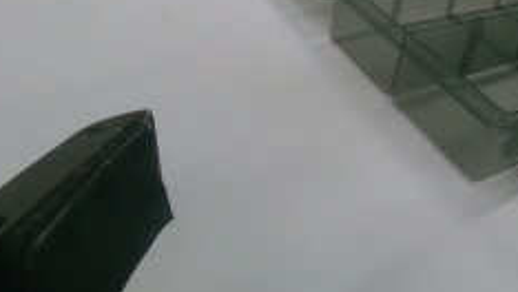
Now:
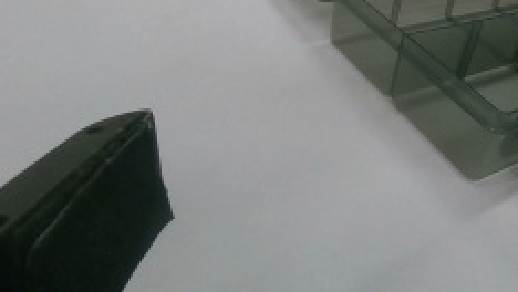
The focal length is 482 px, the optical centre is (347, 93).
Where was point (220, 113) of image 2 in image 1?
[217, 112]
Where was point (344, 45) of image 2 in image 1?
[344, 42]
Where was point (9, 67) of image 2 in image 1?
[2, 63]
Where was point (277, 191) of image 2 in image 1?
[275, 191]
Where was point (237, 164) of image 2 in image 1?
[235, 164]
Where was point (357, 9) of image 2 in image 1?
[358, 6]
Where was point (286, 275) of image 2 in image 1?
[284, 278]
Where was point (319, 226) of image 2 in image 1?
[318, 228]
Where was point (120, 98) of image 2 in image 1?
[115, 95]
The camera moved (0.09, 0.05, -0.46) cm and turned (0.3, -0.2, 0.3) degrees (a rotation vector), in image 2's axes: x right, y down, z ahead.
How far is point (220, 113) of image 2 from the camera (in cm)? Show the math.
Match in image 1: (217, 112)
Lens distortion: small
Without the rotation = (217, 112) rotated by (-0.3, 0.2, -0.3) degrees = (219, 115)
Disparity in y = 115 - 113 = 2 px, too small to triangulate
Estimated depth ~ 22.5 cm
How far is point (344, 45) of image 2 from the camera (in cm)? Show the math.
Match in image 1: (344, 42)
Lens distortion: small
Without the rotation = (344, 42) rotated by (-0.3, 0.2, -0.3) degrees = (345, 45)
Disparity in x = 345 - 344 = 1 px, too small to triangulate
Estimated depth ~ 27.6 cm
